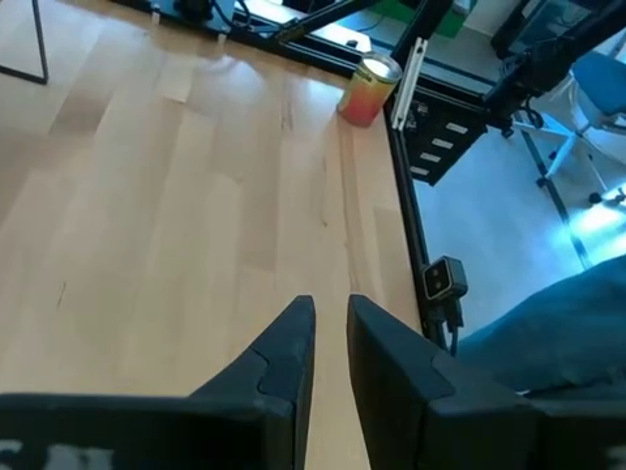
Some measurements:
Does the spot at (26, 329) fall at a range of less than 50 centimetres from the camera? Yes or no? Yes.
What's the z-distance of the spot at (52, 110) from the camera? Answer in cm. 49.4
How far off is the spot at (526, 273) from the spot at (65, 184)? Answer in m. 2.044
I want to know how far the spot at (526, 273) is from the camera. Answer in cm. 203.0
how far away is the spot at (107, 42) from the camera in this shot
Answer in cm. 59.7
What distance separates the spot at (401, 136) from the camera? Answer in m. 0.736
